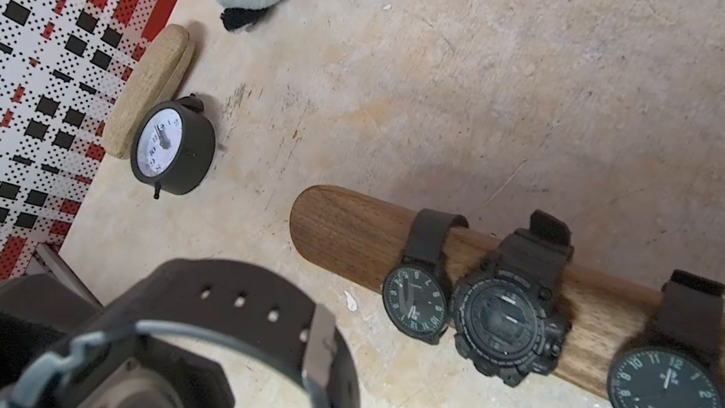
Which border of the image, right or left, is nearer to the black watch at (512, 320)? right
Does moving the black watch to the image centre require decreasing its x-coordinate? yes
